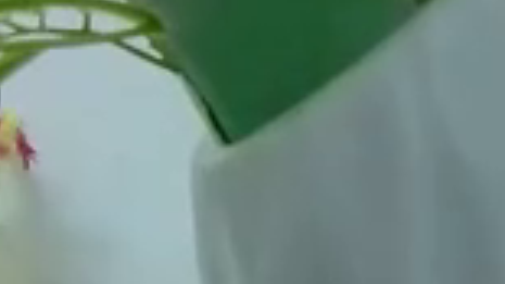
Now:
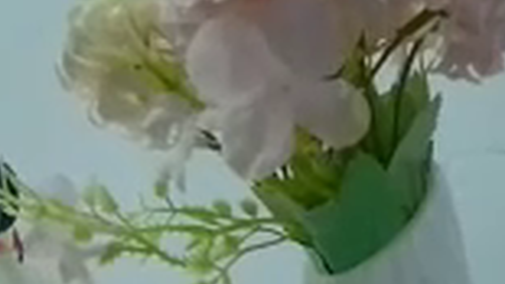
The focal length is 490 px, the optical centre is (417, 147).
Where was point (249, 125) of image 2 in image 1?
moved
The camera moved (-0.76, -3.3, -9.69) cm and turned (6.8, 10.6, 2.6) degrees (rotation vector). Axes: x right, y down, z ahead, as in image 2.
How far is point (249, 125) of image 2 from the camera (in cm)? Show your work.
In image 1: it moved, so can't triangulate
Estimated depth ≈ 10.7 cm
